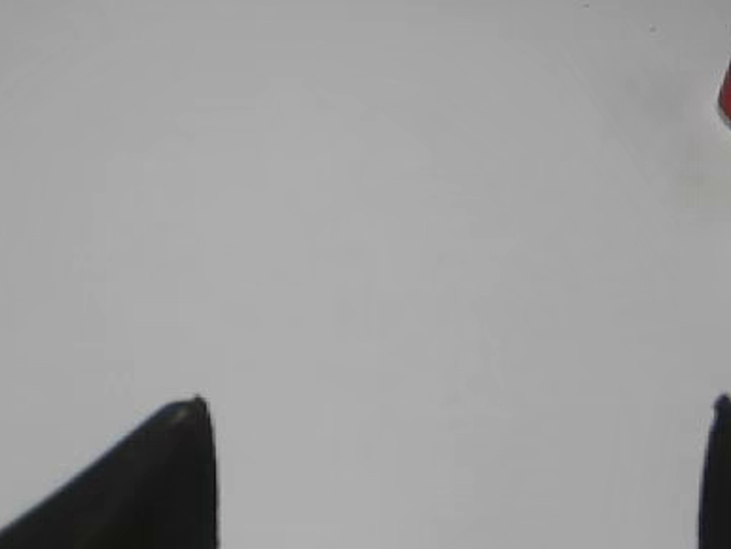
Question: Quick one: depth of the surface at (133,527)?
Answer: 9.6 cm

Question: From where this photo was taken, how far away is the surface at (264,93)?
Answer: 54.5 cm

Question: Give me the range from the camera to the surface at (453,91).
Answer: 54.9 cm

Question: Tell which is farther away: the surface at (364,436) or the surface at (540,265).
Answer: The surface at (540,265)

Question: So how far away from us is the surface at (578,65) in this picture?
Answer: 56.7 cm

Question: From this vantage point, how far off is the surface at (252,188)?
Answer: 49.1 cm

